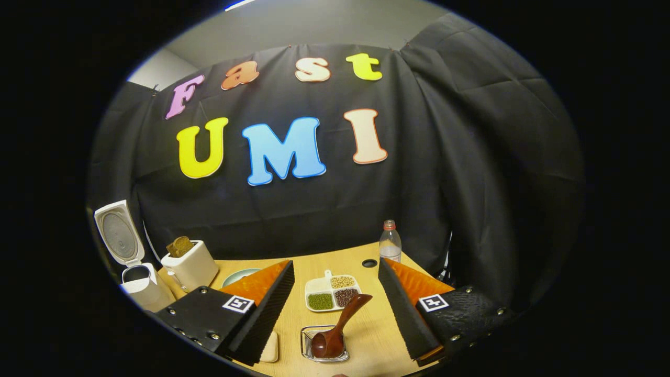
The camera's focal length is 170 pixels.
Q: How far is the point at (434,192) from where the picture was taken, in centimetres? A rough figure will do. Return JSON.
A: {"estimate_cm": 65}
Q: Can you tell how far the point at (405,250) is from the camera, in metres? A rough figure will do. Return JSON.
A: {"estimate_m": 0.71}
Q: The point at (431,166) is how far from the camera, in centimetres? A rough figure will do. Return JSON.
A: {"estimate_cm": 65}
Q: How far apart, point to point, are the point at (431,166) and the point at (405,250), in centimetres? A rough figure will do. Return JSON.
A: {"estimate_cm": 46}
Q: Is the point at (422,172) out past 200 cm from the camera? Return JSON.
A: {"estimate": false}
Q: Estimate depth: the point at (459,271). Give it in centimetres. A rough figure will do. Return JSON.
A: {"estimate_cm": 50}
